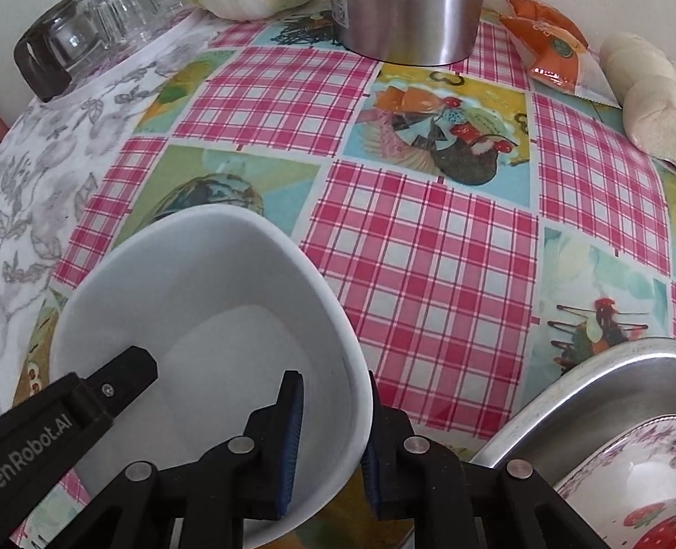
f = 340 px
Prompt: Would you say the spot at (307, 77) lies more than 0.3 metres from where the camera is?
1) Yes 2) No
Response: 2

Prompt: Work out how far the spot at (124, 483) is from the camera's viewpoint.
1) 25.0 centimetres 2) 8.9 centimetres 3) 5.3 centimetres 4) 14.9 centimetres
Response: 3

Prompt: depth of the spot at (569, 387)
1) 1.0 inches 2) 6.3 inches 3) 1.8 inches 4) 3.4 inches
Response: 4

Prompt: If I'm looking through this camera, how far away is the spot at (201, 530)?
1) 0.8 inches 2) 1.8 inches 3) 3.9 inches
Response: 2

